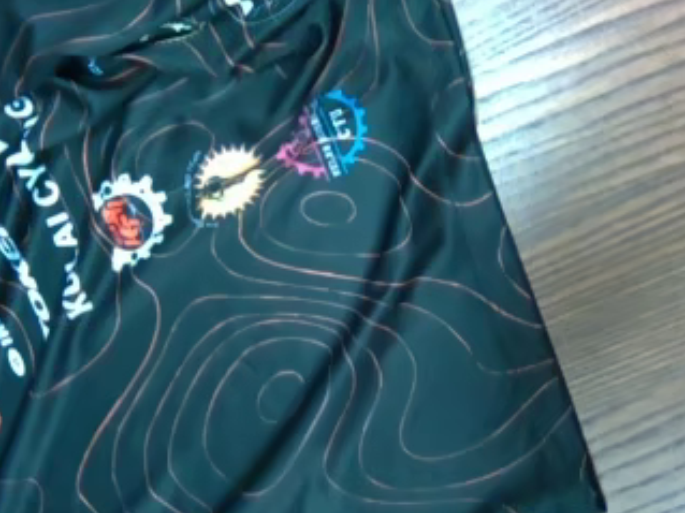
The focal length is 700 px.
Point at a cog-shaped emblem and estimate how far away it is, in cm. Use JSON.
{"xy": [132, 207], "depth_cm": 33.7}
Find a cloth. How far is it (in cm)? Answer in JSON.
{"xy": [123, 305], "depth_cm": 34.7}
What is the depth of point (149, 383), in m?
0.354
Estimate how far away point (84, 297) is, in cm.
34.7
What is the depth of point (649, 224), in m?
0.304
